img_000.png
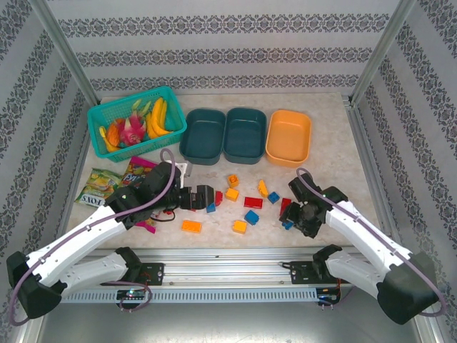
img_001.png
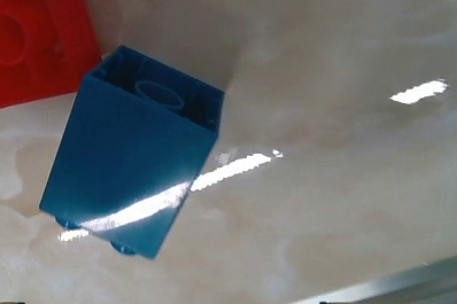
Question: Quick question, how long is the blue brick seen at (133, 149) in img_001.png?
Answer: My estimate is 4.8 centimetres.

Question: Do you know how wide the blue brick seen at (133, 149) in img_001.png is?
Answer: I'd put it at 3.1 centimetres.

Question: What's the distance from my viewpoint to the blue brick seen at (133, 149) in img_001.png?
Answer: Estimated at 10.1 centimetres.

